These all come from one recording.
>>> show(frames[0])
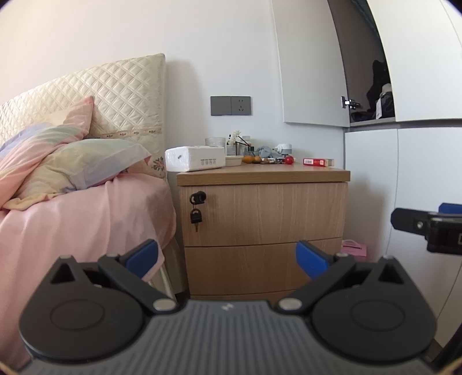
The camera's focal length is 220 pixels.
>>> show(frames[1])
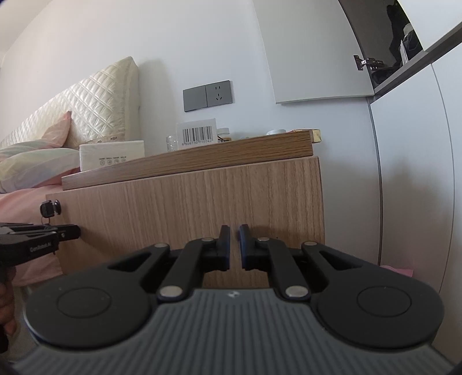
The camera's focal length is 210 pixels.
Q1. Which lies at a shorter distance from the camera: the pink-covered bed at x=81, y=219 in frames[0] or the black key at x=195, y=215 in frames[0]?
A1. pink-covered bed

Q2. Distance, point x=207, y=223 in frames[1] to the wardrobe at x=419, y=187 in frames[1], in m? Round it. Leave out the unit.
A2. 0.54

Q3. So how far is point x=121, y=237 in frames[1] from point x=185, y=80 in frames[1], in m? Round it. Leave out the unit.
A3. 0.70

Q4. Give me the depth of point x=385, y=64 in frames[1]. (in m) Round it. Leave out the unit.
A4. 0.56

